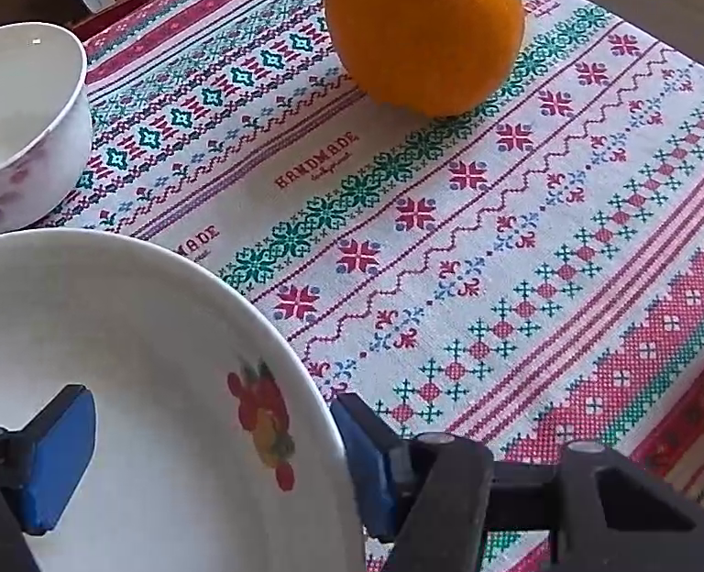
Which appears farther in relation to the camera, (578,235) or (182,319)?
(578,235)

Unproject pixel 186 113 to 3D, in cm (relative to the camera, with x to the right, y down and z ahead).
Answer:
(-7.6, -8.1, 30.8)

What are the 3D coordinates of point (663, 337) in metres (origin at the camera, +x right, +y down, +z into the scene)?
(0.110, 0.019, 0.223)

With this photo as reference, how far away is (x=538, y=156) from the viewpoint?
27.0 centimetres

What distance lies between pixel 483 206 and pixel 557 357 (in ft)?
0.222

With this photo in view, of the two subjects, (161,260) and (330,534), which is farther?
(161,260)

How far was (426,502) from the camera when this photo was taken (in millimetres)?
83

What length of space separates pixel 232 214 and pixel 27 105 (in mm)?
122

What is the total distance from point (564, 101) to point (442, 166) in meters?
0.067

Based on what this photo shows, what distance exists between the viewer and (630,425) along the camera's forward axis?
0.208m

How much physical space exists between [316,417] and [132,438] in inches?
2.33

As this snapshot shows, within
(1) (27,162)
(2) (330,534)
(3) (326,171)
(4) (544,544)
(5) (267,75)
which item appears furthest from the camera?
(5) (267,75)

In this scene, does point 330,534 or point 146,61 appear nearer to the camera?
point 330,534

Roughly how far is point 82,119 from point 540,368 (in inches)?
7.89

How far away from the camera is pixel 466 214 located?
259mm

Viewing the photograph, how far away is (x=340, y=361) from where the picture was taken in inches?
9.13

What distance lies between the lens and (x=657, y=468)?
19.7 cm

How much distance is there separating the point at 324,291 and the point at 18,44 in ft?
0.624

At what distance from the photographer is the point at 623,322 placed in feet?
0.745

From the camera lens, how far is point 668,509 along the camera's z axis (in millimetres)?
79

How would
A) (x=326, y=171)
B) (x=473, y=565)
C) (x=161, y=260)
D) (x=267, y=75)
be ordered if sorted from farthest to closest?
(x=267, y=75)
(x=326, y=171)
(x=161, y=260)
(x=473, y=565)

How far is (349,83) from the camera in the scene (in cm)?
30.5

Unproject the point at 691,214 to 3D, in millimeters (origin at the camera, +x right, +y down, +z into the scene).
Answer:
(135, -25, 244)
